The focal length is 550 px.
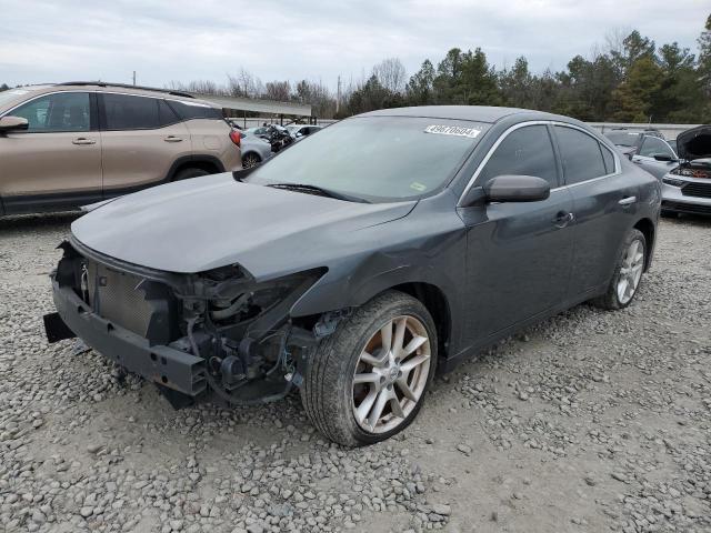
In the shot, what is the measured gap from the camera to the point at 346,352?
2.46 meters

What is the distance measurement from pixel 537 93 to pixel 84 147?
60.5m

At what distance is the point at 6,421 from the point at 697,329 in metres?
4.94

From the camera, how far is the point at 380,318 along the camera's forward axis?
2.58 meters

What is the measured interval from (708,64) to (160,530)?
58.3 metres

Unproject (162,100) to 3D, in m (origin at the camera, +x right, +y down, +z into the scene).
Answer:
(-2.63, -2.27, 7.54)

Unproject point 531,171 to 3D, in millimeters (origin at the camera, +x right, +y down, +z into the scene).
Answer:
(1125, -607, 3525)

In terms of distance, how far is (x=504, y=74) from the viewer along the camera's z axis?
66000 mm

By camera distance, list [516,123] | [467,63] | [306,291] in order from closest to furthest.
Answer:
1. [306,291]
2. [516,123]
3. [467,63]

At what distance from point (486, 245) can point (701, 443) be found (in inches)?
60.7

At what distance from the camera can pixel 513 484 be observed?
8.27 ft

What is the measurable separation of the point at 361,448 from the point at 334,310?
0.79 m

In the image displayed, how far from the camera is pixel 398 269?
2.60m

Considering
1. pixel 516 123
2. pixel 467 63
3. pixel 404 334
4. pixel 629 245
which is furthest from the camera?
pixel 467 63

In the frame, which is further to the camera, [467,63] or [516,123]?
[467,63]

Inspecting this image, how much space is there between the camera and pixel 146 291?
2.34m

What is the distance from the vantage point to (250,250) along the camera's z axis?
91.3 inches

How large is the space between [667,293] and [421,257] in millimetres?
3934

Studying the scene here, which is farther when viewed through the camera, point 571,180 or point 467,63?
point 467,63

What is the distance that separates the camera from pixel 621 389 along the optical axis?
11.4 ft

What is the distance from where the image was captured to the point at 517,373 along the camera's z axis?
3.59 m

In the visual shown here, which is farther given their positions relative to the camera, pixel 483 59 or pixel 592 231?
pixel 483 59

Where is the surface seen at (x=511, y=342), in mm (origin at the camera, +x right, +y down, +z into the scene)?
(1151, 561, 4070)
